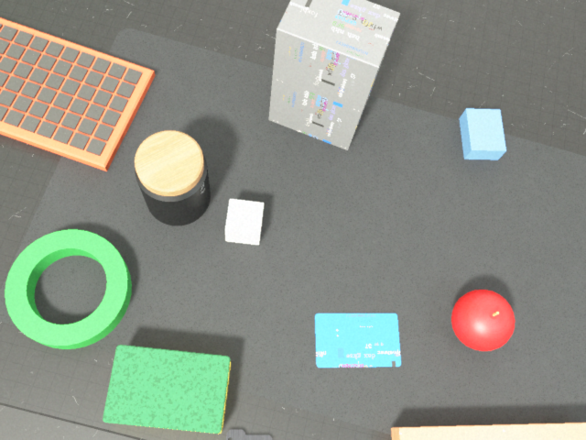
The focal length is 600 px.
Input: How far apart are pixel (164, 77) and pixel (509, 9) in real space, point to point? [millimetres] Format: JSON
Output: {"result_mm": 448}
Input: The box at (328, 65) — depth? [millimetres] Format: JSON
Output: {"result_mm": 556}
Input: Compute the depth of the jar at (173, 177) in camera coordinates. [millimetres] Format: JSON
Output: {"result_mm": 554}
